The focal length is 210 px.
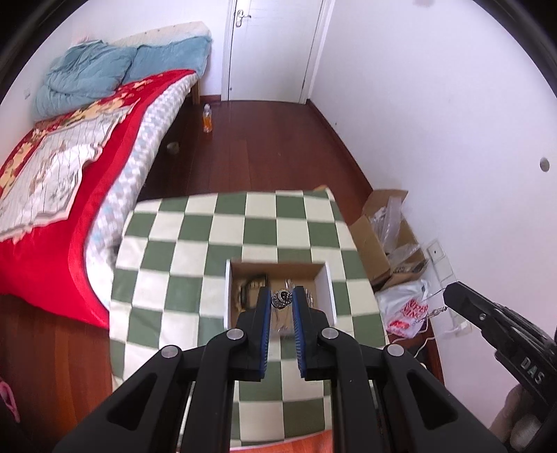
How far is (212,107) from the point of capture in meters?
1.785

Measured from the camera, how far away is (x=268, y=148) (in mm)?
1450

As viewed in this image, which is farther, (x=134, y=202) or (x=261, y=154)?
(x=261, y=154)

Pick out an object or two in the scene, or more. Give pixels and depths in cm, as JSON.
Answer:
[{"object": "white walls", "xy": [435, 105], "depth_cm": 62.9}]

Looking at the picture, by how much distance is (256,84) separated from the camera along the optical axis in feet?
5.981

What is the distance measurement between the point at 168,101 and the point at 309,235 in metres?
1.032

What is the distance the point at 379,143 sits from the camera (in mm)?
1100

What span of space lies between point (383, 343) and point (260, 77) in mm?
2350

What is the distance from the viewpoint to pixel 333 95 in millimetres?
1542

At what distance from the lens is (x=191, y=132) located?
1468 mm

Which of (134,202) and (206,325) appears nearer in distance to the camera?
(206,325)

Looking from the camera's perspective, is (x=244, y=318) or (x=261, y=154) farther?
(x=261, y=154)

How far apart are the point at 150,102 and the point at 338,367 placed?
120.6cm

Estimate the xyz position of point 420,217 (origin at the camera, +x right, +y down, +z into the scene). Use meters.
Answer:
(0.674, -0.088, 0.864)

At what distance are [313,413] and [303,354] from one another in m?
0.350

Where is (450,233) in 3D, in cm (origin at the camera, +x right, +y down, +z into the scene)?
(71.7, -1.1, 68.4)

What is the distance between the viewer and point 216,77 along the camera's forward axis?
1661 millimetres

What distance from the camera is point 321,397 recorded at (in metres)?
0.302
